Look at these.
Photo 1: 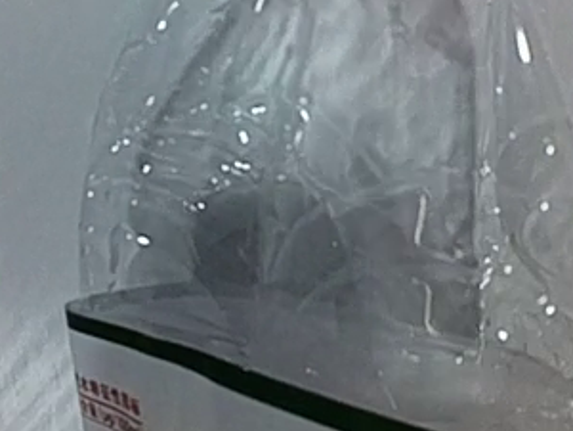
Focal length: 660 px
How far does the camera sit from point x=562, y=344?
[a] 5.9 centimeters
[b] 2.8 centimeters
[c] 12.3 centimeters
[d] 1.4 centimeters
c
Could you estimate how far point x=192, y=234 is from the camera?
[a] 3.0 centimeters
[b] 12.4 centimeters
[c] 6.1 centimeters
b
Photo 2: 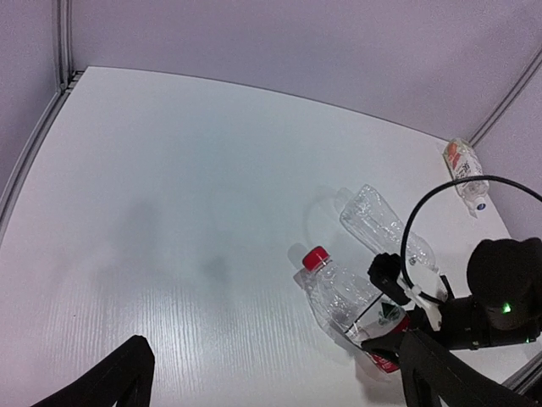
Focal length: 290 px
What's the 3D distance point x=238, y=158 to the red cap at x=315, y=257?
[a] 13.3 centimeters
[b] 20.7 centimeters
b
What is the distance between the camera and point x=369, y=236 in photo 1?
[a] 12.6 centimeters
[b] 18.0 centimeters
a
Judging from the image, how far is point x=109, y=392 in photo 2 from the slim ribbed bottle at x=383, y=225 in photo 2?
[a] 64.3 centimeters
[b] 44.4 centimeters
b
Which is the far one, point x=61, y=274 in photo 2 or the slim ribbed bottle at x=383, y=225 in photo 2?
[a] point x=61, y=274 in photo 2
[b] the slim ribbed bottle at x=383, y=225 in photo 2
b
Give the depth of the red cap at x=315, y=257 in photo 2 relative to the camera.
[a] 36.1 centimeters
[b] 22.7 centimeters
a
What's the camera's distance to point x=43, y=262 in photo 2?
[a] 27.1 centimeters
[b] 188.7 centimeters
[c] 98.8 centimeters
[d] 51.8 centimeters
a
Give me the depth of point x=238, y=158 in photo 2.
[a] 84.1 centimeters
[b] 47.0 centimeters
b
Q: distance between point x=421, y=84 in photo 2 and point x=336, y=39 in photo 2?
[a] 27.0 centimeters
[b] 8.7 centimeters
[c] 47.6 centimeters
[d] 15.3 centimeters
a
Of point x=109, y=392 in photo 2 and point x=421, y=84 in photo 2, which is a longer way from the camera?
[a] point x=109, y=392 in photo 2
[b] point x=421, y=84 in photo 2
b
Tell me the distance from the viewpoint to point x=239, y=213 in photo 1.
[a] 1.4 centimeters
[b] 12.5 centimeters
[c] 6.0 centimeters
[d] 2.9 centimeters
b
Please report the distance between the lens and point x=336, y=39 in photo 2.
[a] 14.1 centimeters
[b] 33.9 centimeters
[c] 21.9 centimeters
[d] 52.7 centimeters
d
